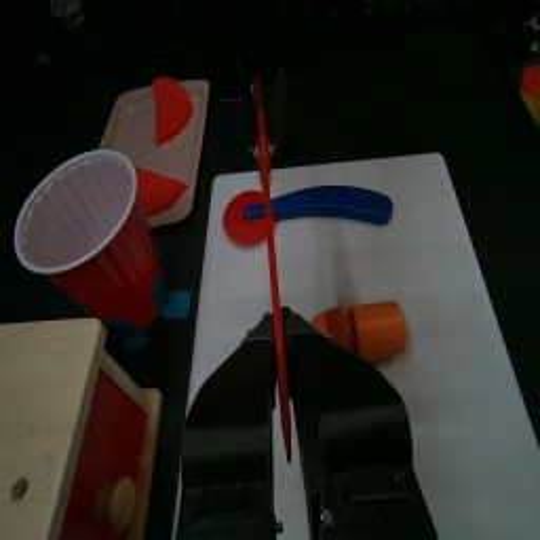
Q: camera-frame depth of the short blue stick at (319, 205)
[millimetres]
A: Roughly 326 mm
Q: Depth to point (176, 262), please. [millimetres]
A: Roughly 335 mm
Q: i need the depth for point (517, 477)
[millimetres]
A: Roughly 223 mm
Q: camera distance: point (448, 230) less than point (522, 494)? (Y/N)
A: N
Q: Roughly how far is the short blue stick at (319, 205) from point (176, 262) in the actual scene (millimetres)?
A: Roughly 150 mm
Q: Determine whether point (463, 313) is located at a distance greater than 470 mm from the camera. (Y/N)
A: N
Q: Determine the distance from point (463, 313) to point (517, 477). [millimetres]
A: Roughly 95 mm
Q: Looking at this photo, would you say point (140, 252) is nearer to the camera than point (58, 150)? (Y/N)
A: Y
